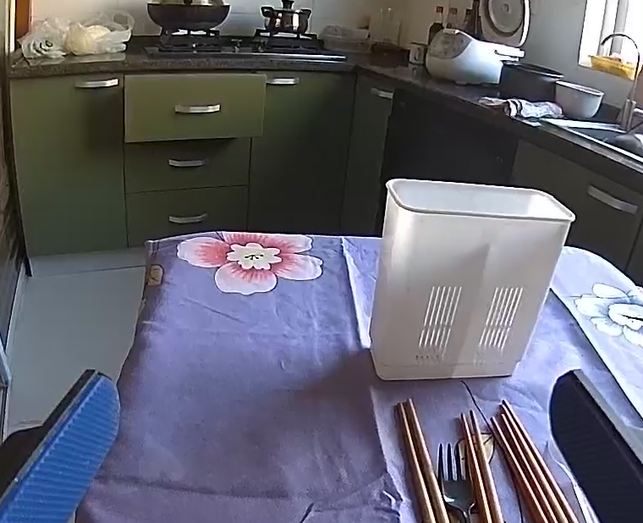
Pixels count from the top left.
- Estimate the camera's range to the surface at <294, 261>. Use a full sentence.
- Looking through the camera, the surface at <294, 261> is about 0.60 m away.
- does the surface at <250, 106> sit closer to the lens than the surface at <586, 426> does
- No
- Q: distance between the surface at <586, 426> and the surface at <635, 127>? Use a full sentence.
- Measured in 3D, the distance from the surface at <586, 426> to the surface at <635, 127> is 1.49 m.
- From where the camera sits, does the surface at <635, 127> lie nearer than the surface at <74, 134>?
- Yes
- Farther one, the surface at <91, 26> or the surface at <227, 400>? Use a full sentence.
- Of the surface at <91, 26> and the surface at <227, 400>, the one with the larger depth is the surface at <91, 26>.
